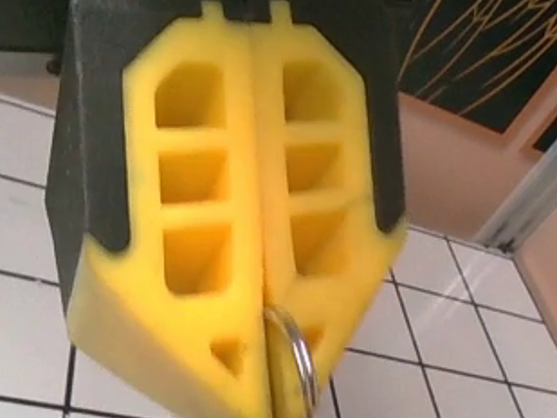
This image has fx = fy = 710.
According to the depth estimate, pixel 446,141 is 82.2 cm from the camera.
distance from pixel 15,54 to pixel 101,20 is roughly 4.7 cm
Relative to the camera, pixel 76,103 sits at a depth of 10.0 cm.
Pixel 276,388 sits 10.4 cm from the camera.
